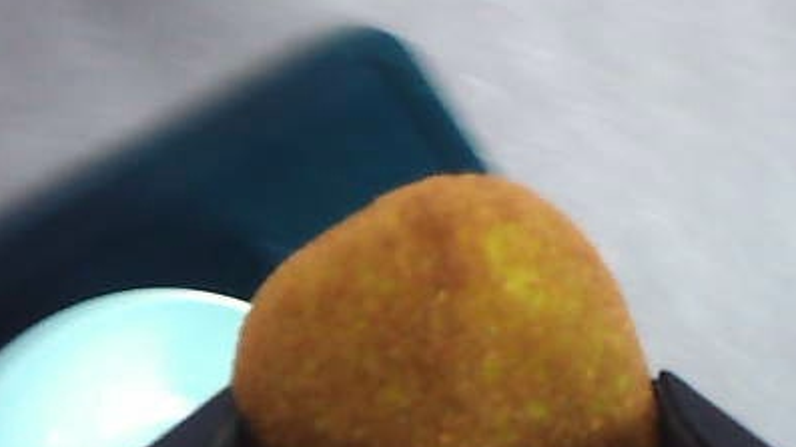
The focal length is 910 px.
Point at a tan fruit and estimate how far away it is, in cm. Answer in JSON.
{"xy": [446, 391], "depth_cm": 10.1}
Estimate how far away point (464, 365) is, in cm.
10.1
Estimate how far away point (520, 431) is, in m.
0.101
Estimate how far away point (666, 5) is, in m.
0.432
